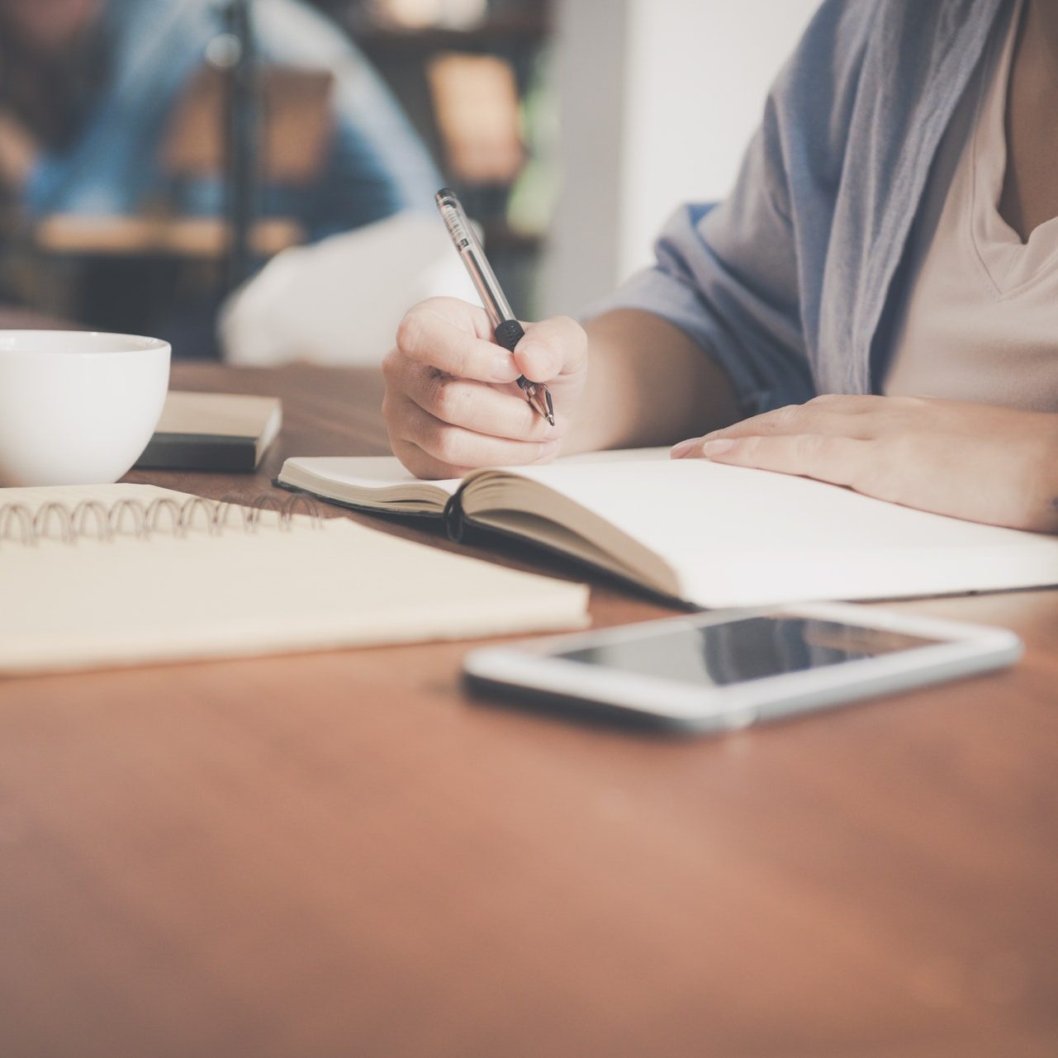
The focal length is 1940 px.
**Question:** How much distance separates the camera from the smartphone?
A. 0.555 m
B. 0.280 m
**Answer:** A

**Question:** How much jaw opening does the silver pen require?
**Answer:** 0.009 m

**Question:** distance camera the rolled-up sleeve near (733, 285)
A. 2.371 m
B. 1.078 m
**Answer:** B

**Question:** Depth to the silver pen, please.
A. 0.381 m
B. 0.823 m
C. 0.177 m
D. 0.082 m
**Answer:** B

